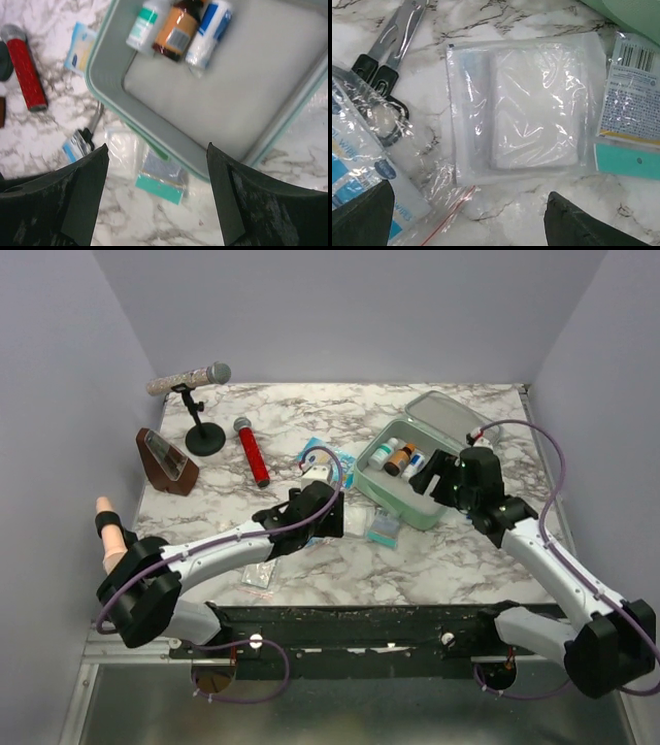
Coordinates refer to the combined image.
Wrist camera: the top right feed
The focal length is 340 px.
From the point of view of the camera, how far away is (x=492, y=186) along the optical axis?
0.230 m

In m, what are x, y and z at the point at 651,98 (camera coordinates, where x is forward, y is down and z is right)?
(0.241, -0.016, 0.107)

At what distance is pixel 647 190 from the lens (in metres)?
0.260

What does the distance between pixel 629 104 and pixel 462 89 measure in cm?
11.4

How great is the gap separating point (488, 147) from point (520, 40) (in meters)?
0.076

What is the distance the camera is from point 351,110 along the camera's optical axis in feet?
0.643

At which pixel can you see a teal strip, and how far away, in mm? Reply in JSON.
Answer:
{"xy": [640, 163], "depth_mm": 239}

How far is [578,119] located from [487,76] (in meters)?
0.069

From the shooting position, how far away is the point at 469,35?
0.230 metres

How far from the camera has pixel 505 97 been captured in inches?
8.56

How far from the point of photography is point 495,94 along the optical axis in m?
0.221

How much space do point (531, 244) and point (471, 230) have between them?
1.80 inches

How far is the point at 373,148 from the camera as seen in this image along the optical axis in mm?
200

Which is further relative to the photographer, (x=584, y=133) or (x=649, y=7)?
(x=584, y=133)

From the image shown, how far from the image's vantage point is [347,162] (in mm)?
195

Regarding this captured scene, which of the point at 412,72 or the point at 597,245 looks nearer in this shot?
the point at 597,245

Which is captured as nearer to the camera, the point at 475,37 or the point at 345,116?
the point at 345,116

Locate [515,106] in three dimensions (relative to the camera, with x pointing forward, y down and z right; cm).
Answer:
(21.8, -1.0, 1.2)
